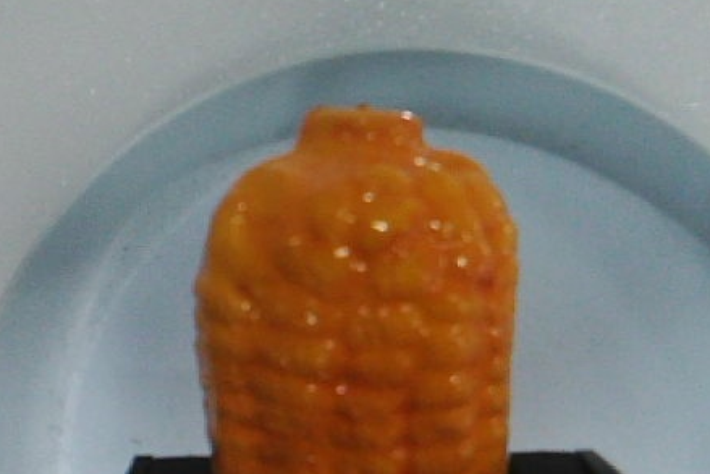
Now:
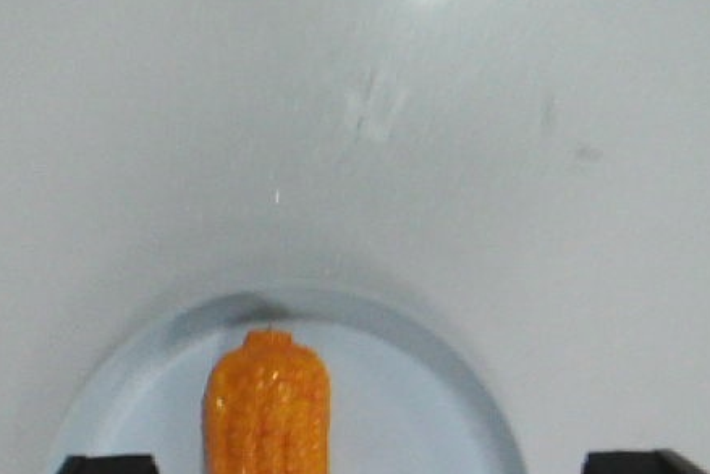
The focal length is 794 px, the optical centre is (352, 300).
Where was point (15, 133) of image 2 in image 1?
out of view
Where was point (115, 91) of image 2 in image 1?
out of view
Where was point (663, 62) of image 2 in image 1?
out of view
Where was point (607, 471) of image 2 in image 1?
on the gripper
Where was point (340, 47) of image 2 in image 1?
out of view
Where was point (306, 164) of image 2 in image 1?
out of view
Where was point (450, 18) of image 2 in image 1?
out of view
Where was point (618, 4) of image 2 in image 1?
out of view
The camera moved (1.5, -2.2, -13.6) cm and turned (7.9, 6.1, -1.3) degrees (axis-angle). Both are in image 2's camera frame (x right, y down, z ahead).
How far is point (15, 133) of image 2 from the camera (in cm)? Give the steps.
In image 1: out of view, so can't triangulate
Depth ≈ 31.5 cm
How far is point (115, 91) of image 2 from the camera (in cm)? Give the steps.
In image 1: out of view, so can't triangulate
Depth ≈ 31.8 cm
